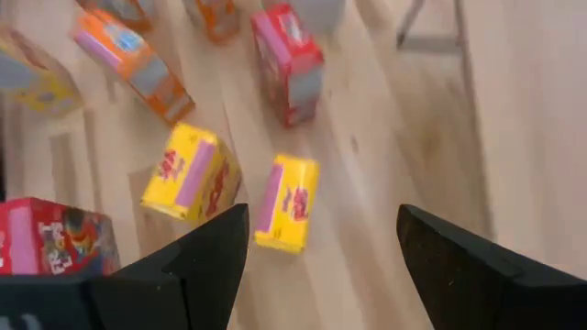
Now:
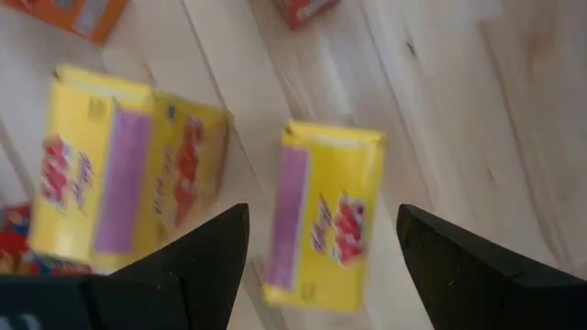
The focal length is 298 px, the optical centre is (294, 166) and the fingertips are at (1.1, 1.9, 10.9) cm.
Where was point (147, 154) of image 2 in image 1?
[208, 163]
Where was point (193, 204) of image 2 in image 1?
[216, 211]
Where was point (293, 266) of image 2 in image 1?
[270, 220]
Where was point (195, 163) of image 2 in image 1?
[221, 186]
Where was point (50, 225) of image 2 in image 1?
[158, 188]
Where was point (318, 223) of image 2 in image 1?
[285, 199]
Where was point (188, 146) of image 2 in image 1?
[221, 173]
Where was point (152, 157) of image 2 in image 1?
[209, 166]
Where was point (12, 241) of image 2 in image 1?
[92, 231]
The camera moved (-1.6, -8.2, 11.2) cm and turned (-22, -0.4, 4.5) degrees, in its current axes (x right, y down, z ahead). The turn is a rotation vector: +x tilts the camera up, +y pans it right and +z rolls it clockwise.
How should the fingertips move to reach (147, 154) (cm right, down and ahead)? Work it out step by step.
Same point in image 1: (208, 163)
Lens distortion: small
Without the rotation = (208, 163) rotated by (22, 0.4, -4.5) degrees = (199, 50)
Parallax in y = 50 − 154 = -104 px
Pixels from centre = 50 − 166 = -116 px
Depth = (focal length × move down − pixels from centre × move ahead) / parallax = (298 × (-8.2) − (-116) × 11.2) / (-104) = (-2443.6 − (-1299.2)) / (-104) = -1144.4 / (-104) = 11.0 cm
Right of the camera = (x − centre x) × depth / focal length = (147 − 294) × 11.0 / 298 = -5.4 cm
Down from the camera = (y − centre y) × depth / focal length = (154 − 166) × 11.0 / 298 = -0.4 cm
Offset = (right, down, depth) − fingertips = (-5.4, -0.4, 11.0) − (1.1, 1.9, 10.9) = (-6.5, -2.3, 0.1) cm
Between the fingers? no
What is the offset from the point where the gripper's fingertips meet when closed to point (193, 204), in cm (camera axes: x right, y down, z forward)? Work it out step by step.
Same point in image 1: (216, 211)
Lens distortion: small
Without the rotation = (216, 211) rotated by (22, 0.4, -4.5) degrees = (217, 101)
Parallax in y = 101 − 204 = -103 px
Pixels from centre = 101 − 166 = -65 px
Depth = (focal length × move down − pixels from centre × move ahead) / parallax = (298 × (-8.2) − (-65) × 11.2) / (-103) = (-2443.6 − (-728)) / (-103) = -1715.6 / (-103) = 16.7 cm
Right of the camera = (x − centre x) × depth / focal length = (193 − 294) × 16.7 / 298 = -5.7 cm
Down from the camera = (y − centre y) × depth / focal length = (204 − 166) × 16.7 / 298 = 2.1 cm
Offset = (right, down, depth) − fingertips = (-5.7, 2.1, 16.7) − (1.1, 1.9, 10.9) = (-6.8, 0.2, 5.8) cm
Between the fingers? no
